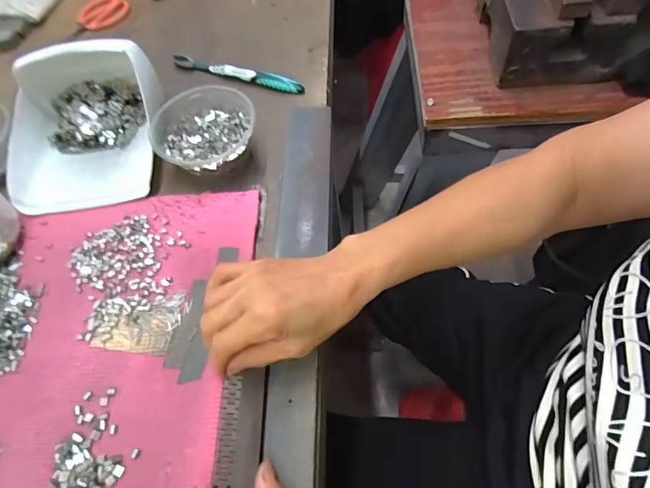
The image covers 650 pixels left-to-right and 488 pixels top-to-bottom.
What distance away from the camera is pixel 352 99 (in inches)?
62.29

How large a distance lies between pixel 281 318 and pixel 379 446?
0.39 metres

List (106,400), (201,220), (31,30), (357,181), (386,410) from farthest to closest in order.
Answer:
1. (357,181)
2. (386,410)
3. (31,30)
4. (201,220)
5. (106,400)

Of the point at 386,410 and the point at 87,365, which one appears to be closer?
the point at 87,365

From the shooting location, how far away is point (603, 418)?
233mm

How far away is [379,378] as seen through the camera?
1.00 m

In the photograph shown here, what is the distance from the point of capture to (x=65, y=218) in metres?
0.43

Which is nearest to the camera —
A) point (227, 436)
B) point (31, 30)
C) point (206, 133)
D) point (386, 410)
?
point (227, 436)

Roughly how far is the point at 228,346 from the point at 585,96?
19.98 inches

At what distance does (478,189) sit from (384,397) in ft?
2.48

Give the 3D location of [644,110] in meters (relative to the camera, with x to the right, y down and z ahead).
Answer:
(0.225, -0.094, 0.293)

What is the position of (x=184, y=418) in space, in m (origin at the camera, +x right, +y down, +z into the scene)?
(-0.109, 0.135, 0.324)

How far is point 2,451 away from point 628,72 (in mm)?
738

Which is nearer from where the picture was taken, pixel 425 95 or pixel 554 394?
pixel 554 394

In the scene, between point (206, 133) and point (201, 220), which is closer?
point (201, 220)

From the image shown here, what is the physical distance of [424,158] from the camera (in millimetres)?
580

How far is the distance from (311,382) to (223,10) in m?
0.54

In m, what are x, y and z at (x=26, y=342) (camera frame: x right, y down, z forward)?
(-0.261, 0.086, 0.364)

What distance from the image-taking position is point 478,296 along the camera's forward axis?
1.955 ft

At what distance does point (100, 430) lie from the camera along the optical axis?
12.64 inches

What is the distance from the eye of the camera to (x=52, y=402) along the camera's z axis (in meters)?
0.34

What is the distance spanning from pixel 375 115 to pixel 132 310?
0.72 m

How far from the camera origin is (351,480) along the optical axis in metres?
0.54
